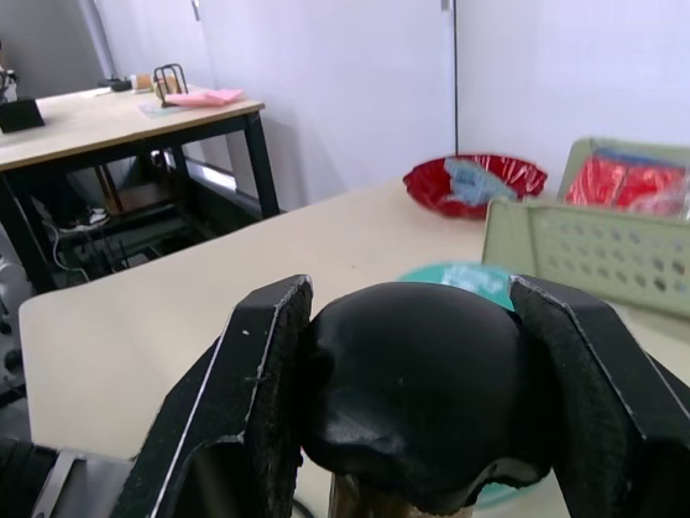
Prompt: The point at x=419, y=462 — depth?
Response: It's 6.3 cm away.

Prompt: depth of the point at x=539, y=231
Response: It's about 51.5 cm away.

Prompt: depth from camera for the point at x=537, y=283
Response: Around 8.6 cm.

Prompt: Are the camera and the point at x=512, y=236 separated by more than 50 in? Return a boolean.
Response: False

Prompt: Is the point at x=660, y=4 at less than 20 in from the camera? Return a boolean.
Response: False

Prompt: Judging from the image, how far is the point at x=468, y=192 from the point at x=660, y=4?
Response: Somewhere around 35.6 cm.

